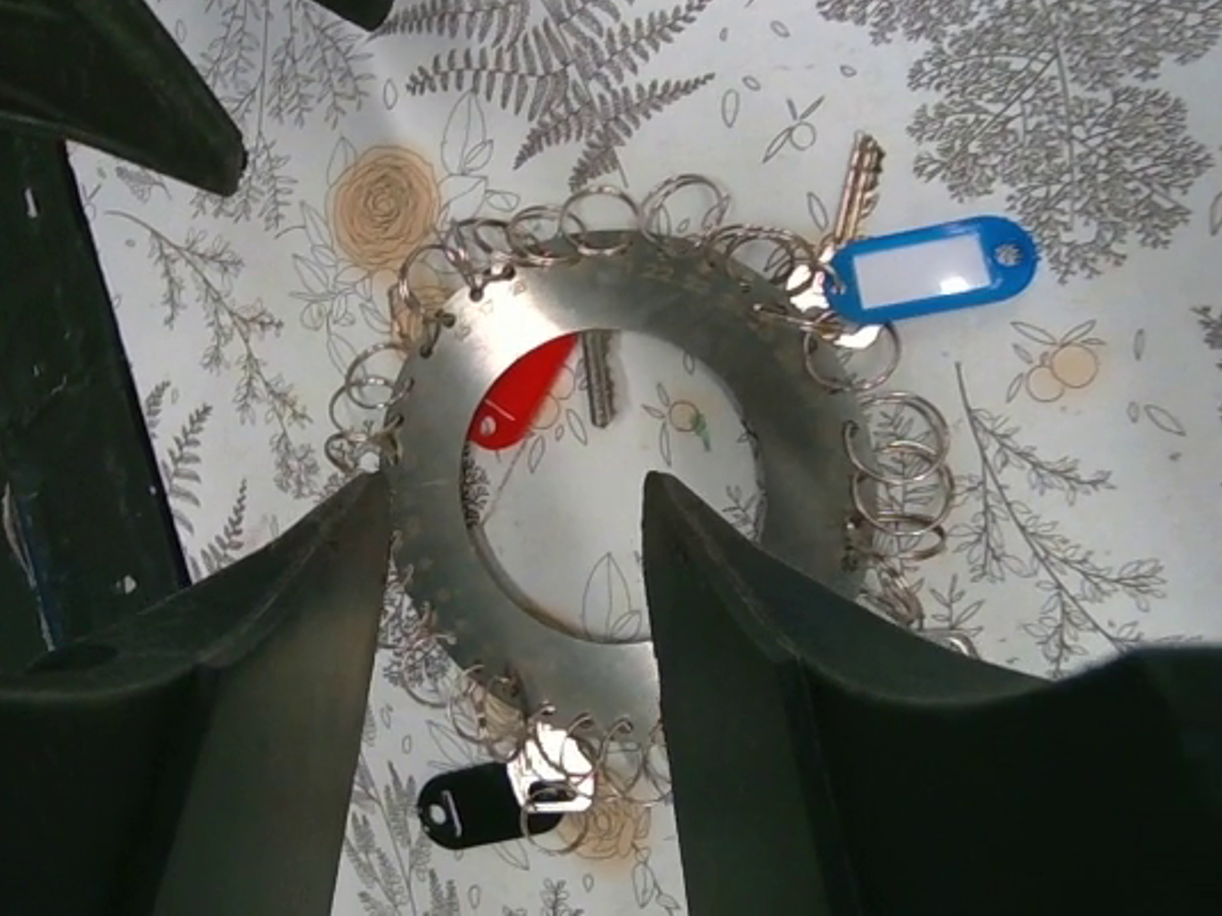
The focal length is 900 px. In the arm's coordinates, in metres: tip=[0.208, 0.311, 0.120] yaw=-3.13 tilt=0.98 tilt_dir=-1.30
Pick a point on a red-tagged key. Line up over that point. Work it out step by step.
Red-tagged key: at (508, 407)
Going straight down, the gripper lands at: (657, 469)
Error right in the picture ≈ -0.043 m
Error up in the picture ≈ 0.017 m
Picture right, in the arm's axes = (cos(yaw), sin(yaw)) = (cos(-3.13), sin(-3.13)) = (-1.000, -0.012)
Picture up, in the arm's axes = (-sin(yaw), cos(yaw)) = (0.012, -1.000)
Move = error right · picture right + error up · picture up = -0.043 · (-1.000, -0.012) + 0.017 · (0.012, -1.000) = (0.043, -0.016) m
Goal = tip + move = (0.208, 0.311) + (0.043, -0.016) = (0.251, 0.295) m
Distance to move = √(0.043² + (-0.016)²) = 0.046 m
Lined up before the move (within 0.02 m)? 0.046 ≥ 0.02, so no
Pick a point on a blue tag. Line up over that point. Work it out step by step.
Blue tag: at (969, 263)
Going straight down, the gripper lands at: (657, 469)
Error right in the picture ≈ 0.079 m
Error up in the picture ≈ 0.051 m
Picture right, in the arm's axes = (cos(yaw), sin(yaw)) = (cos(-3.13), sin(-3.13)) = (-1.000, -0.012)
Picture up, in the arm's axes = (-sin(yaw), cos(yaw)) = (0.012, -1.000)
Move = error right · picture right + error up · picture up = 0.079 · (-1.000, -0.012) + 0.051 · (0.012, -1.000) = (-0.078, -0.052) m
Goal = tip + move = (0.208, 0.311) + (-0.078, -0.052) = (0.130, 0.259) m
Distance to move = √((-0.078)² + (-0.052)²) = 0.094 m
Lined up before the move (within 0.02 m)? 0.094 ≥ 0.02, so no
